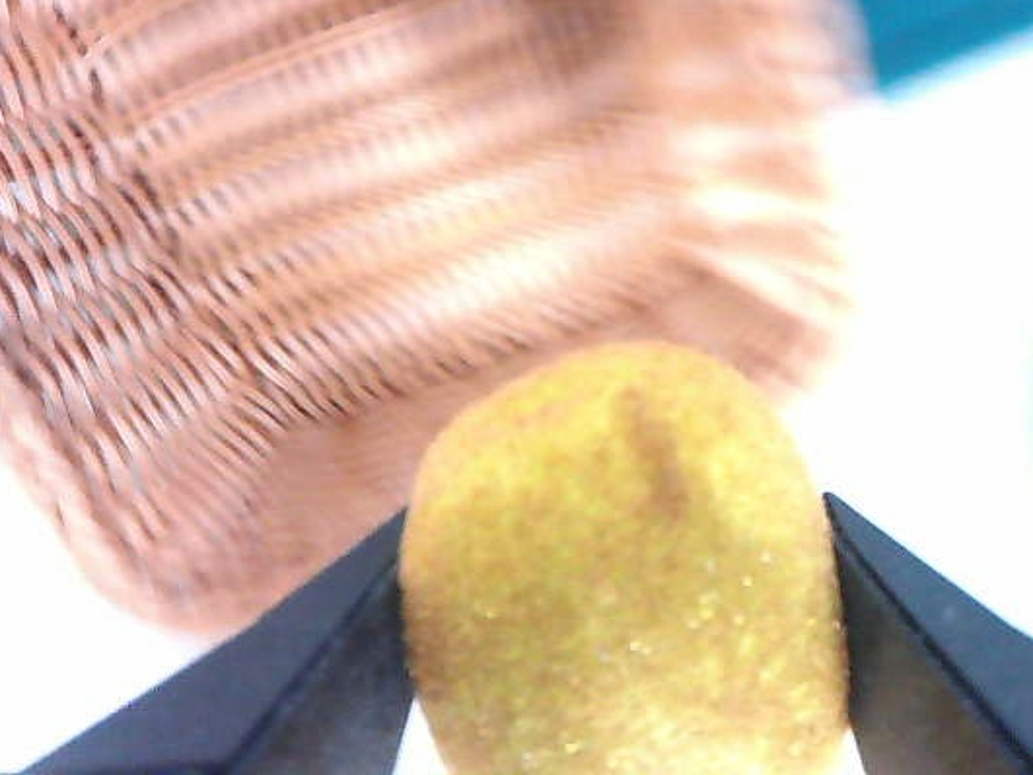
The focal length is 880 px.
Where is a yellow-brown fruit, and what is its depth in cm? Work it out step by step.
Location: (625, 563)
Opposite edges: (399, 558), (833, 558)
Size in the image = 833 - 399 = 434 px
True size ≈ 4.9 cm
Depth = focal length × true size / size in the image = 880 × 4.9 / 434 = 9.9 cm
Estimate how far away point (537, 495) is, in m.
0.093
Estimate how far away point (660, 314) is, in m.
0.257
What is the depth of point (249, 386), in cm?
25.7
